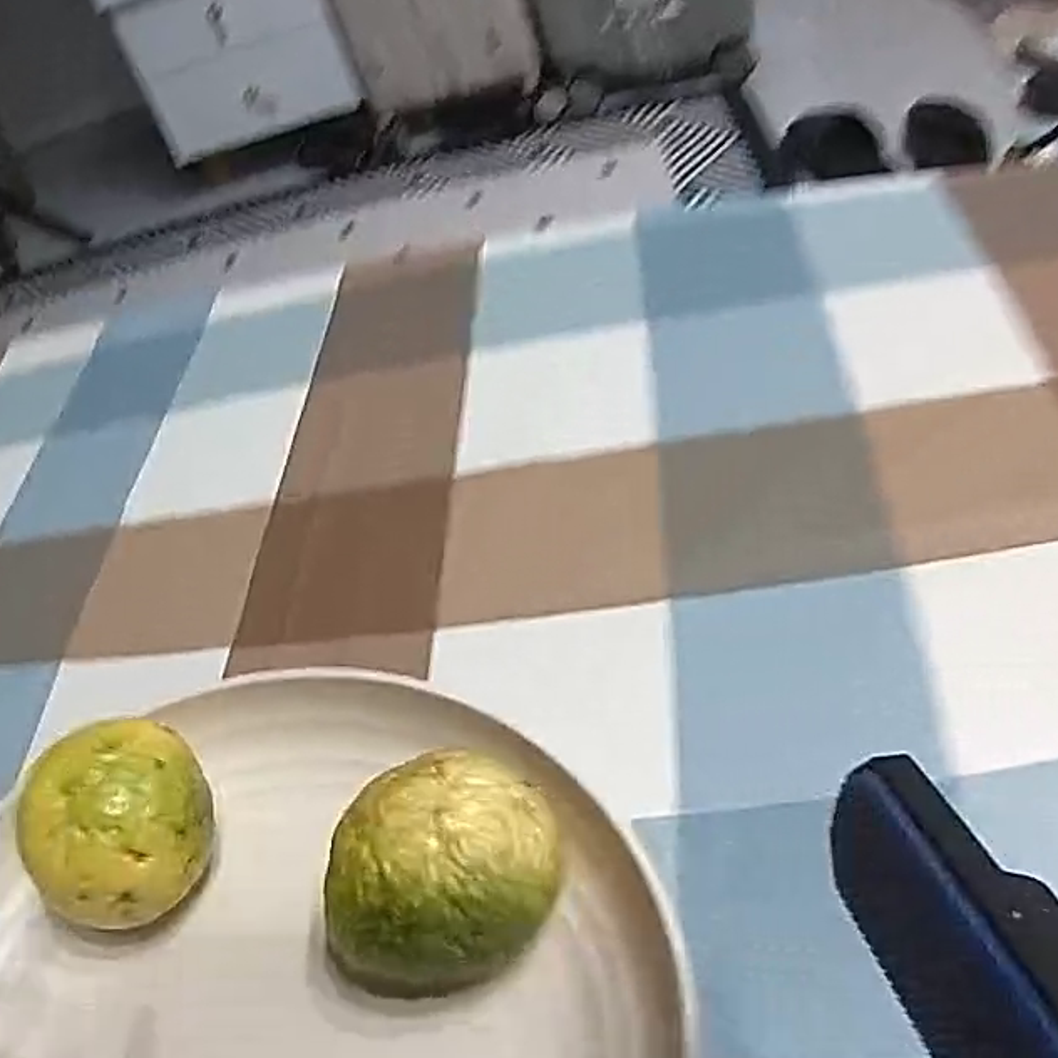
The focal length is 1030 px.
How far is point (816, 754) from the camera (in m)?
0.22
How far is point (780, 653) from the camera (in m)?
0.24
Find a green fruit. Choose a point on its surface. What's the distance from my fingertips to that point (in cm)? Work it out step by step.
Where the fingertips would meet: pixel (420, 769), depth ≈ 12.9 cm
Green fruit: pixel (442, 864), depth ≈ 18.6 cm
Ahead = object depth - fingertip depth = 18.6 - 12.9 = 5.7 cm
Right of the fingertips ≈ 0.5 cm
Down from the fingertips ≈ 3.5 cm
Total distance = sqrt(ahead^2 + right^2 + down^2) = sqrt(5.7^2 + 0.5^2 + 3.5^2) = 6.7 cm
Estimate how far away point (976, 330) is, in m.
0.30
